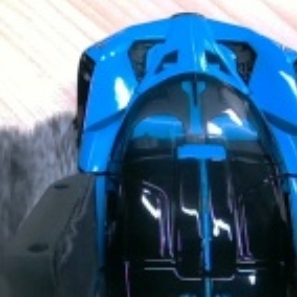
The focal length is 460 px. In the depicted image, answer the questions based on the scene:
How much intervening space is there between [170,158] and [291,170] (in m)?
0.03

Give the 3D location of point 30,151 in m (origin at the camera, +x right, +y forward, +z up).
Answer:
(-0.036, 0.138, -0.001)

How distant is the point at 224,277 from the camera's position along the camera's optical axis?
0.263 ft

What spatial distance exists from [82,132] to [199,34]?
4.9 centimetres

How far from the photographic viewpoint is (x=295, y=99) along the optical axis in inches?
4.54

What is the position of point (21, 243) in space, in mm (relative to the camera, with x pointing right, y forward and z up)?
(-19, 69, -15)

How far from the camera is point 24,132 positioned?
0.15m

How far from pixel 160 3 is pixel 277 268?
4.86 inches

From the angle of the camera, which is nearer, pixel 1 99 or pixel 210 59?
pixel 210 59

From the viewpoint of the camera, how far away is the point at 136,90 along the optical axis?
0.13 metres

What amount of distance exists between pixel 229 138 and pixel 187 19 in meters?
0.05

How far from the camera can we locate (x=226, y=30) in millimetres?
135

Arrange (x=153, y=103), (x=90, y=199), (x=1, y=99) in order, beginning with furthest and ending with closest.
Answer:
(x=1, y=99) → (x=153, y=103) → (x=90, y=199)

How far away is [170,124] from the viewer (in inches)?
4.59

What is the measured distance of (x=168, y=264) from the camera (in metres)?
0.08

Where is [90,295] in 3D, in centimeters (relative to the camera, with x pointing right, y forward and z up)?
(-1.1, 8.4, -2.8)

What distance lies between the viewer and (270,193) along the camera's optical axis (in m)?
0.09

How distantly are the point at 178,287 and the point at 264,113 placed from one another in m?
0.05

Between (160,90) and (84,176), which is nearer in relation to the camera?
(84,176)

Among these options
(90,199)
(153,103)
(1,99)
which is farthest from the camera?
(1,99)

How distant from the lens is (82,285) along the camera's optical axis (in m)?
0.08

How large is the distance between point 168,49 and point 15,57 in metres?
0.06

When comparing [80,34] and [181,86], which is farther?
[80,34]
